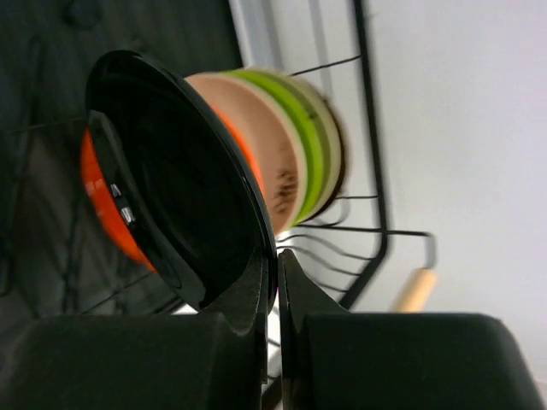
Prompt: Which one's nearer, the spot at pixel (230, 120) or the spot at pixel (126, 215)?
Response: The spot at pixel (126, 215)

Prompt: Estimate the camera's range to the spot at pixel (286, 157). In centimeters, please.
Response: 26.3 centimetres

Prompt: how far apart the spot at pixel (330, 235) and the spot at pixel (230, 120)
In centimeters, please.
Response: 34.6 centimetres

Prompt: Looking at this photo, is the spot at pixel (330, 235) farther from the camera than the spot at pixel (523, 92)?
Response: Yes

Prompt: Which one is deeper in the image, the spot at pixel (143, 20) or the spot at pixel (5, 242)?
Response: The spot at pixel (143, 20)

